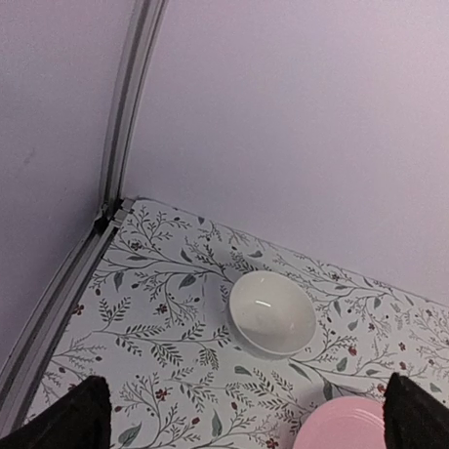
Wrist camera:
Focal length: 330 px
Operator: Tell me the along-axis distance from the gripper's tips to the white bowl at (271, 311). Use inches. Digits only.
Robot: 11.0
Operator: Left or right of the claw is the white bowl?
Robot: right
